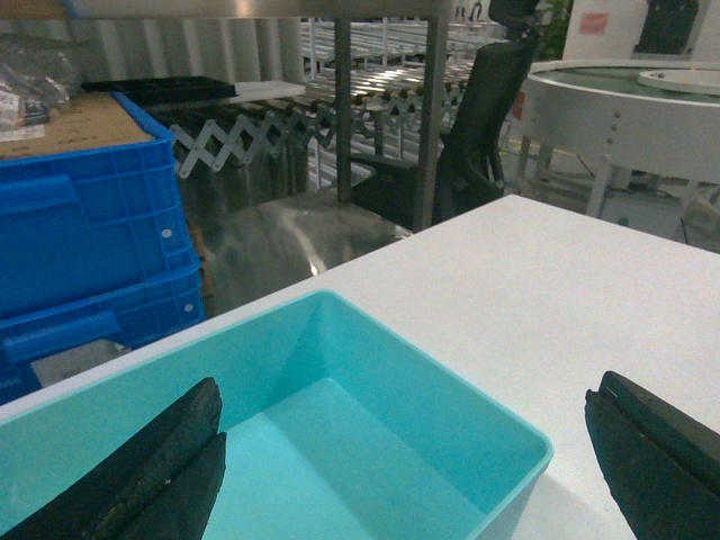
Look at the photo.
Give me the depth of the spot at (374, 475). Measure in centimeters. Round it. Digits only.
36
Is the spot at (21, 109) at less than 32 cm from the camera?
No.
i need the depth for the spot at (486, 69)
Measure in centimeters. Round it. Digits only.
117
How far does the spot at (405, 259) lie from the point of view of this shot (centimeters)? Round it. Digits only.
69
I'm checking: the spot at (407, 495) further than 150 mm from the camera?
Yes.
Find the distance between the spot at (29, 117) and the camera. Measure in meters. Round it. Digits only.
0.60
